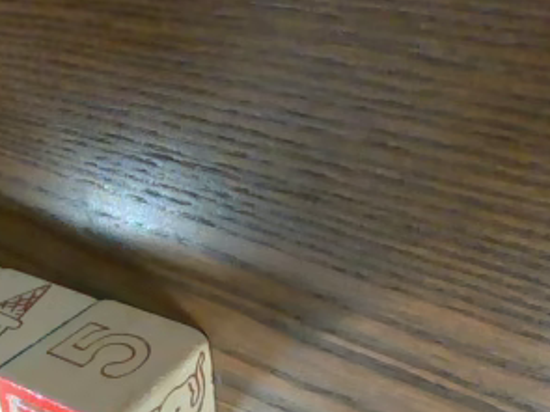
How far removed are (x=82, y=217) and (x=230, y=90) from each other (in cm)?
5.1

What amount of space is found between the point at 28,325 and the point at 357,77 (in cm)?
8.9

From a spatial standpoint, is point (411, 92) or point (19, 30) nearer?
point (411, 92)

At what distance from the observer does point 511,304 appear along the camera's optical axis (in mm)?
89

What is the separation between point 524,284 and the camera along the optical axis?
0.286 feet

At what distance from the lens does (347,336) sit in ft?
0.352

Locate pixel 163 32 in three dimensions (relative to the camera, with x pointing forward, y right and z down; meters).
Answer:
(0.105, -0.019, -0.029)

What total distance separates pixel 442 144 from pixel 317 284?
0.034 meters

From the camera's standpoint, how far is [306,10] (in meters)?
0.090

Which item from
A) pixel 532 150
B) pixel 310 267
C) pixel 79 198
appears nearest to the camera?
pixel 532 150

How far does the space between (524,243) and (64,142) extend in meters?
0.092

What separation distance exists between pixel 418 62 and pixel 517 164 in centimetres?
1.9

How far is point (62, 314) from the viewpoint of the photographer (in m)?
0.135

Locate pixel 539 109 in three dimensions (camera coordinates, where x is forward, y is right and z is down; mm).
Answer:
(78, 34, -12)

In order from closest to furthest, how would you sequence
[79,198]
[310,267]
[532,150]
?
1. [532,150]
2. [310,267]
3. [79,198]

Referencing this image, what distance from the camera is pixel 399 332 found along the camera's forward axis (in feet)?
0.332

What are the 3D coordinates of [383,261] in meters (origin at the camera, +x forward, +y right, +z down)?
(0.098, 0.018, 0.009)

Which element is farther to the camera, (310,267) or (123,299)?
(123,299)

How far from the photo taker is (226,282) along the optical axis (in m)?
0.118

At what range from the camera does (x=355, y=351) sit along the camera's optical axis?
10.8 centimetres

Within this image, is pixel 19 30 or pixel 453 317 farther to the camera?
pixel 19 30

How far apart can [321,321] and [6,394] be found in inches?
2.47

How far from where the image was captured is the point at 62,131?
0.127 metres
